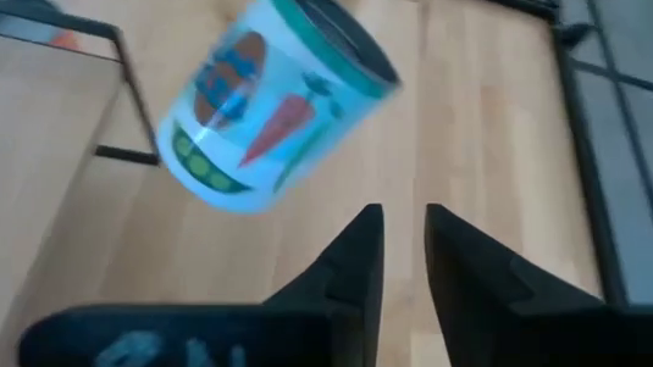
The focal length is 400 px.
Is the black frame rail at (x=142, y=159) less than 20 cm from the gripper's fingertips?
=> no
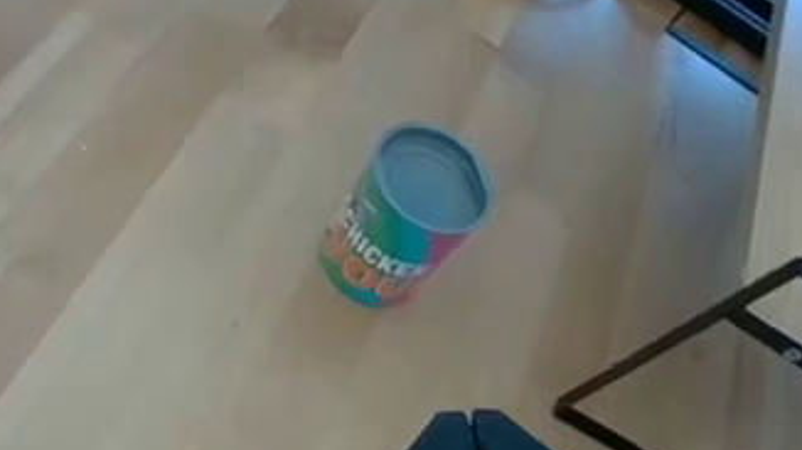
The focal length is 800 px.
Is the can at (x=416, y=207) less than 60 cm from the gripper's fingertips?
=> yes
